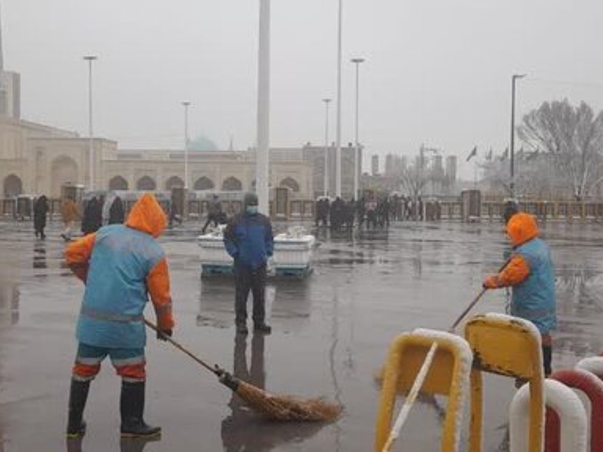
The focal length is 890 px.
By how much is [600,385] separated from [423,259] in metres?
16.3

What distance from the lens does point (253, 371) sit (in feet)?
26.8

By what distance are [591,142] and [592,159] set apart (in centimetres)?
158

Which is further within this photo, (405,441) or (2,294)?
(2,294)

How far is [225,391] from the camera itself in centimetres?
722

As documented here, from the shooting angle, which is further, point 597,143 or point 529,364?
point 597,143

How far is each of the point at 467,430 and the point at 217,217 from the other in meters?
14.6

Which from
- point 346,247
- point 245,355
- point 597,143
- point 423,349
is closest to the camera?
point 423,349

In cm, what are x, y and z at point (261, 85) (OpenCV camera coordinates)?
(-67, -235, 1486)

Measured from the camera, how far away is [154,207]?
5958 millimetres

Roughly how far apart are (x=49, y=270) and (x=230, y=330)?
797 centimetres

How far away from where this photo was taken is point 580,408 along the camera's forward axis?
4.62 m

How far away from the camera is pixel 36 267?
17861 millimetres

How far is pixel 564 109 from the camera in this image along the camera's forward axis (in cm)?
6451

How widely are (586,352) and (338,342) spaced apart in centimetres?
264

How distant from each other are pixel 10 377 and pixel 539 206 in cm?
5089

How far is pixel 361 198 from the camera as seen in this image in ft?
134

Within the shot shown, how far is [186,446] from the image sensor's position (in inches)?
228

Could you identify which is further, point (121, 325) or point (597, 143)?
point (597, 143)

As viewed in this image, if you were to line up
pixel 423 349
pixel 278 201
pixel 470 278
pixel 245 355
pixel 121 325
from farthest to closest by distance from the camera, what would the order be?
pixel 278 201 → pixel 470 278 → pixel 245 355 → pixel 121 325 → pixel 423 349

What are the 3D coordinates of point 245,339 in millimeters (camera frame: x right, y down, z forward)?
(-607, 1242, 9689)

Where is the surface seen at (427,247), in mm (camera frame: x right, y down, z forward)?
(3776, 633, 26388)

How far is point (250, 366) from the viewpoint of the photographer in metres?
8.38
